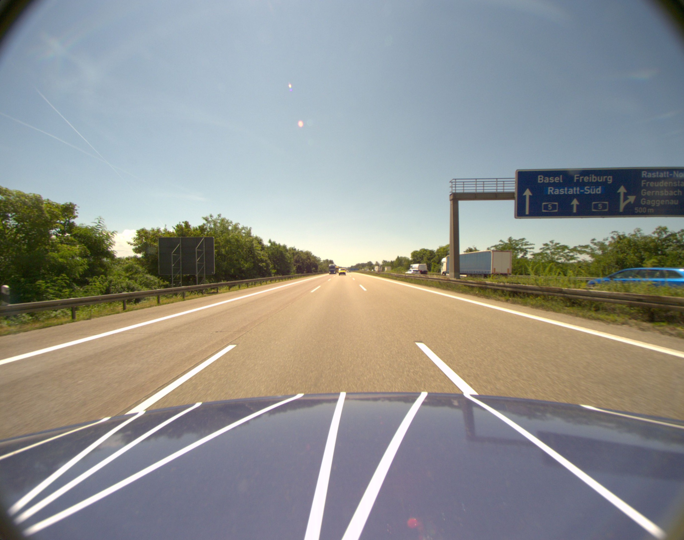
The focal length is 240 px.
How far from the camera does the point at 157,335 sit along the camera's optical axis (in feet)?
21.4

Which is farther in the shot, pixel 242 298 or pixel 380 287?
pixel 380 287

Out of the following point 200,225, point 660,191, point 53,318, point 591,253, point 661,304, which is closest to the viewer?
point 661,304

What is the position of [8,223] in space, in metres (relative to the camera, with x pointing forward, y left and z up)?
(10.78, 15.01, 2.20)

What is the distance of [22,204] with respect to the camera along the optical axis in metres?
10.3

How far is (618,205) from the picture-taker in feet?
55.9

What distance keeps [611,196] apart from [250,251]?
1548 inches

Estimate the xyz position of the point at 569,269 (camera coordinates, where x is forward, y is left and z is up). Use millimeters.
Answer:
(31056, -29215, 348)

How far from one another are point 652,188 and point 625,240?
1114cm

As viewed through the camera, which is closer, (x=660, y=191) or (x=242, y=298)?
(x=242, y=298)

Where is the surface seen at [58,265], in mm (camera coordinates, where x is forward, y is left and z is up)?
(11694, 13842, 333)

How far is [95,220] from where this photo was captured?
47.7 feet

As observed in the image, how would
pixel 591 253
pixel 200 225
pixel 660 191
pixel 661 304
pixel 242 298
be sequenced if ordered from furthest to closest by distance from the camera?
1. pixel 591 253
2. pixel 200 225
3. pixel 660 191
4. pixel 242 298
5. pixel 661 304

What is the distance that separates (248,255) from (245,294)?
19.1 metres

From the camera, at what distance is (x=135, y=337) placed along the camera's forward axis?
639 centimetres

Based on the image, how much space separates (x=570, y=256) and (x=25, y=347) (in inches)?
1914

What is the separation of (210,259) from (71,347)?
573 inches

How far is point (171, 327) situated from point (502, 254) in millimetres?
32955

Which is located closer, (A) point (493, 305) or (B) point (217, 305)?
(A) point (493, 305)

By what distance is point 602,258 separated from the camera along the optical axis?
87.4 feet

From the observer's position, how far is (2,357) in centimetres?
506

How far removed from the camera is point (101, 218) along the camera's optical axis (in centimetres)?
1468

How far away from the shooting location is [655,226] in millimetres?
24863
